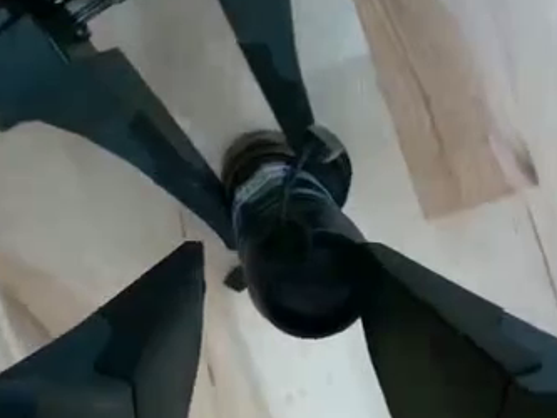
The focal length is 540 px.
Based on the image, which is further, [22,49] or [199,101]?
[199,101]

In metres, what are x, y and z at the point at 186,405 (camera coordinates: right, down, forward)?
(-0.015, 0.031, 0.087)

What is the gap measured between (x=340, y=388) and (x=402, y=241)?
0.068 meters

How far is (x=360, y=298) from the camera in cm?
10.6

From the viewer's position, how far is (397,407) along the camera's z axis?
0.091 m

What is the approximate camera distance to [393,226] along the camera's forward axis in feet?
0.730

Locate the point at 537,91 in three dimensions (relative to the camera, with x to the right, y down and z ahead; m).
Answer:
(0.099, -0.046, 0.212)

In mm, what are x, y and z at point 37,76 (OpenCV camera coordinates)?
(-57, -32, 124)

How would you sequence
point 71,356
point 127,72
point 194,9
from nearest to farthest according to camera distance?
point 71,356, point 127,72, point 194,9

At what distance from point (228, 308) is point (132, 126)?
11.1 cm

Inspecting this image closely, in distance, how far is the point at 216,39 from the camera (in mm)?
211

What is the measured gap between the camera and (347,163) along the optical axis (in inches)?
7.02

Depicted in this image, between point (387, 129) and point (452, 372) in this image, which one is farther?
point (387, 129)

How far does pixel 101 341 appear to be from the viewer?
0.065 metres

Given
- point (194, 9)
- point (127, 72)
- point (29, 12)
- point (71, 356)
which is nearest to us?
point (71, 356)

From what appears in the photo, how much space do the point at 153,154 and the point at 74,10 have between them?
42mm

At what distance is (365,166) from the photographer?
8.59 inches

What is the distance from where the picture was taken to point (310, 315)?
0.108 meters

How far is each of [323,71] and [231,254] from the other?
83 millimetres

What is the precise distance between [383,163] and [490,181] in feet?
0.139

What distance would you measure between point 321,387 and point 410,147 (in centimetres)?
10.7

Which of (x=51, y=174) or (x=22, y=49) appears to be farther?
(x=51, y=174)

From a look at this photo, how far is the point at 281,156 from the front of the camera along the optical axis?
0.164 m
